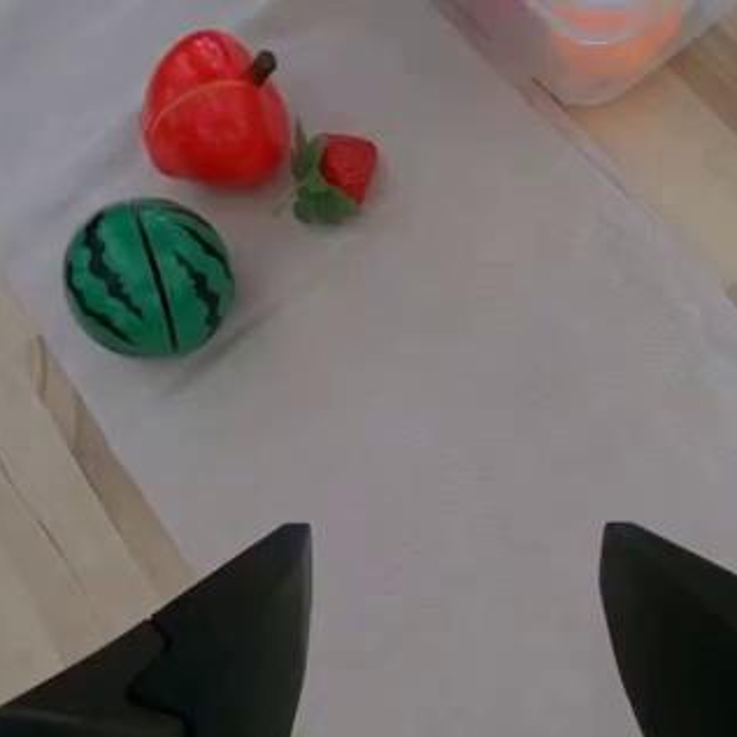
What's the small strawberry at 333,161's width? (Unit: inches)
~1.2in
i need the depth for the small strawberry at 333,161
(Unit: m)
~0.297m
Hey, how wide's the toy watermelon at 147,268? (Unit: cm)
~5.9cm
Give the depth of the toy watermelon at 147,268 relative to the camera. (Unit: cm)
~26.8cm
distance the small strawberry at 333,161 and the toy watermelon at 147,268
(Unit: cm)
~8.5cm
